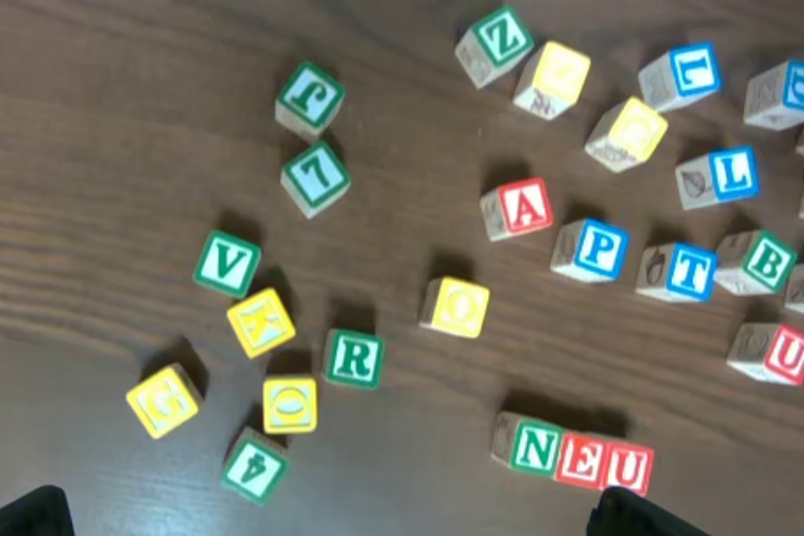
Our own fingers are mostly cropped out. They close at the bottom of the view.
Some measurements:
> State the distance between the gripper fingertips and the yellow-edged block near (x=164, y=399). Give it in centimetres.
24.0 cm
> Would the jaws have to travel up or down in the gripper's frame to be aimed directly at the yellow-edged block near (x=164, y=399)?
down
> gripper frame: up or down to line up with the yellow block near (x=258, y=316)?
down
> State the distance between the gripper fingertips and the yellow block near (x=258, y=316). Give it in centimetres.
23.3 cm
